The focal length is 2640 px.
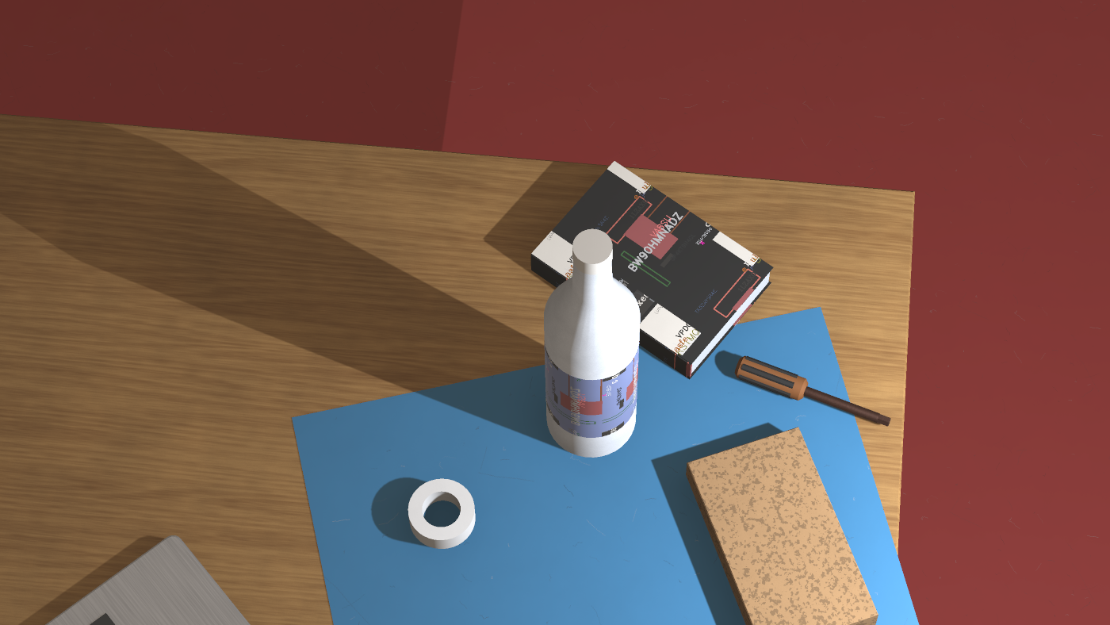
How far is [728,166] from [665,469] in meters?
1.148

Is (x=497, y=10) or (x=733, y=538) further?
(x=497, y=10)

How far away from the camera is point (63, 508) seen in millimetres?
2210

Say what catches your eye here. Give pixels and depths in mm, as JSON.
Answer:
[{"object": "bottle", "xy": [591, 353], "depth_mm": 2057}]

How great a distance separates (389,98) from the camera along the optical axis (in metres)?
3.367

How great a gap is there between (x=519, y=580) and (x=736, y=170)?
1.233 meters

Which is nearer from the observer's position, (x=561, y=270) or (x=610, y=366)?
(x=610, y=366)

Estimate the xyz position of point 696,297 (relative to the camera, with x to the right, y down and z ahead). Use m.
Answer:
(0.121, -0.013, 2.263)

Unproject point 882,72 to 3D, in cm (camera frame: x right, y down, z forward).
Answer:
(41.8, -30.7, 337.9)

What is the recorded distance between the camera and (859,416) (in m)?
2.231

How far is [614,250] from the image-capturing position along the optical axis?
228.5cm

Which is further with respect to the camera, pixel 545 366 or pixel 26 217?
pixel 26 217

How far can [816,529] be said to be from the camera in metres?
2.167

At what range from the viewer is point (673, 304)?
7.414 ft

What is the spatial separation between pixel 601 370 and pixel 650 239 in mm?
240

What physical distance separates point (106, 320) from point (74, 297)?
0.122 ft

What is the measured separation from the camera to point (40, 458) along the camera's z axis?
2.232 meters

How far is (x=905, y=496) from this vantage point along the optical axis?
3110 mm
